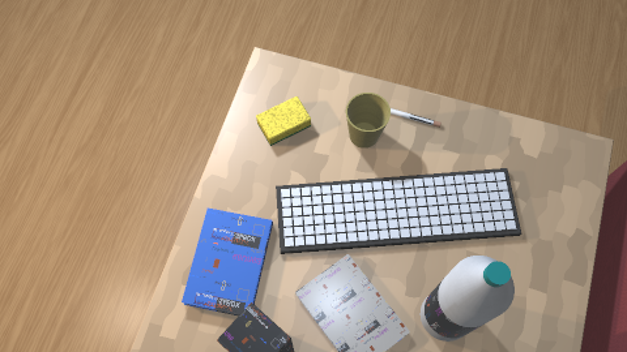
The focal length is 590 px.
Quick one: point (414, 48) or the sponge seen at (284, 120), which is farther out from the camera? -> point (414, 48)
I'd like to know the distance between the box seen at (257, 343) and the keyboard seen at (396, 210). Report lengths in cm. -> 39.1 cm
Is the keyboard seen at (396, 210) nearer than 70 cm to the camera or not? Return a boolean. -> false
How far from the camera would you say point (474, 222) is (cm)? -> 108.2 cm
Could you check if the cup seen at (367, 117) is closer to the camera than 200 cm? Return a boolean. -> true
